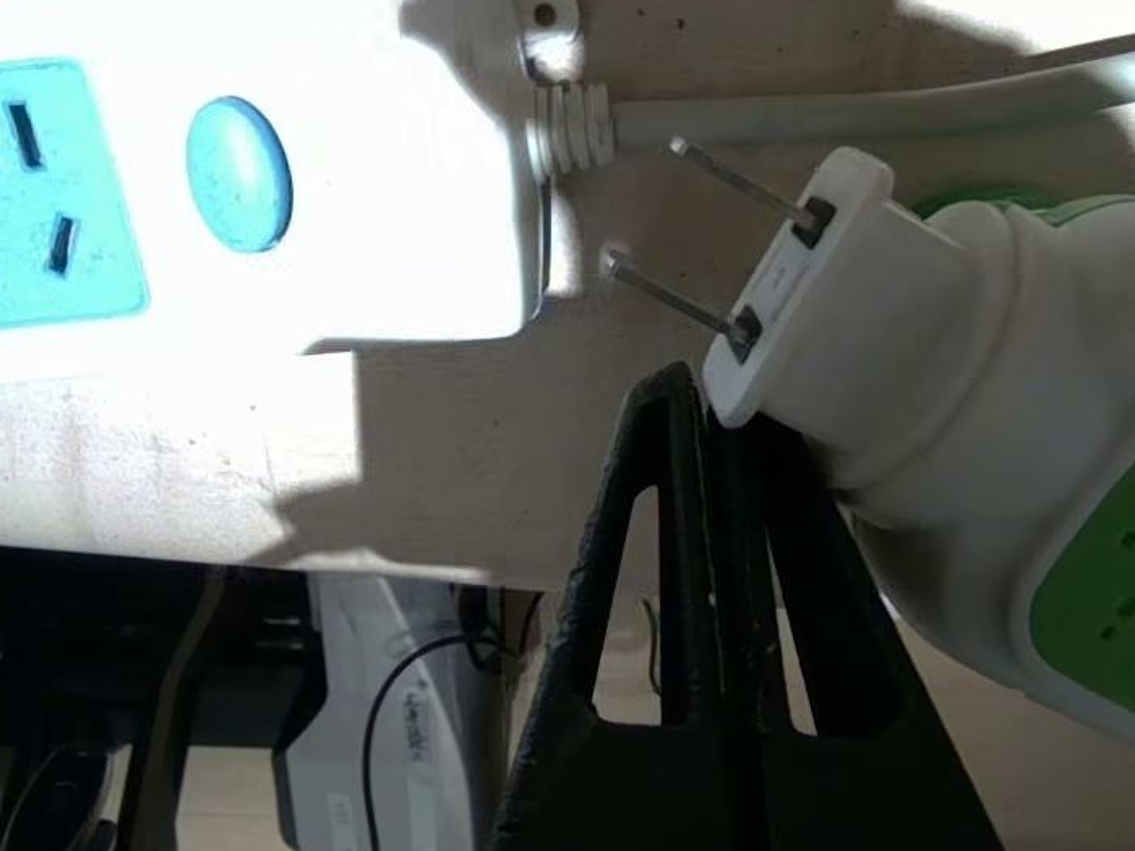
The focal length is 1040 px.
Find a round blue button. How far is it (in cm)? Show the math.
Pixel: (239, 172)
Opposite edges: (223, 97), (253, 249)
Size in pixels = √((253 - 223)² + (249 - 97)²) = 155 px
Actual size ≈ 2.0 cm
Distance from the camera = focal length · actual size / size in pixels = 1040 · 2.0 / 155 = 13.4 cm
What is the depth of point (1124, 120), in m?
0.16
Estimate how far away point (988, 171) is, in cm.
16.4
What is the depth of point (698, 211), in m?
0.17
